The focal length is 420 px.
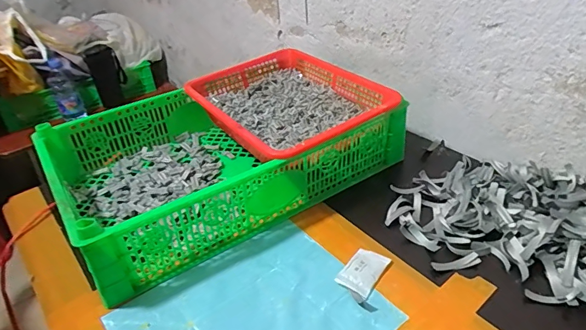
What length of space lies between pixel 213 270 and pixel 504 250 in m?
0.340

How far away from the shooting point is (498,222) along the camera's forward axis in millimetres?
522

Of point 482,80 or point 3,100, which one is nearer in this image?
point 482,80

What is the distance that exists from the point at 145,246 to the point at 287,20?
0.609m

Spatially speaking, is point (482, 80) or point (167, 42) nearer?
point (482, 80)

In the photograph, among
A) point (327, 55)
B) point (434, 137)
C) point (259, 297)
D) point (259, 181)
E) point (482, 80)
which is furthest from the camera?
point (327, 55)

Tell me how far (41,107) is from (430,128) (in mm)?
1142

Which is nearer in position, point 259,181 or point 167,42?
point 259,181

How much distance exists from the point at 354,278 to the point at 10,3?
1.260 metres

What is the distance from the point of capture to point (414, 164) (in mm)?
671

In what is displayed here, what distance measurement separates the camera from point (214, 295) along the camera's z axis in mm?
472

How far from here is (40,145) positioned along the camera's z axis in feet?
1.771

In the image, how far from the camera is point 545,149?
1.889ft

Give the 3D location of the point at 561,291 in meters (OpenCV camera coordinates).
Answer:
(0.282, 0.133, 0.447)

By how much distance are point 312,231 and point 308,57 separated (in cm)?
36.8

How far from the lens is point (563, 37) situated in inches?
20.04

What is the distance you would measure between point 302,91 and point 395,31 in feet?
0.598

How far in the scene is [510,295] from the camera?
45.3 cm

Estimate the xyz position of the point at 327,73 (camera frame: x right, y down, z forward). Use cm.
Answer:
(6.0, -15.9, 74.1)

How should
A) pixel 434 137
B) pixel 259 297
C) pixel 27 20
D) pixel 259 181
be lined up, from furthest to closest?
pixel 27 20
pixel 434 137
pixel 259 181
pixel 259 297

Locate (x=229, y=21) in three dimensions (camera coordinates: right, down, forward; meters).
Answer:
(-0.168, -0.382, 1.128)

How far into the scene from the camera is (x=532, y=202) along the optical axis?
0.511m

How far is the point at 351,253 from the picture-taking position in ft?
1.691
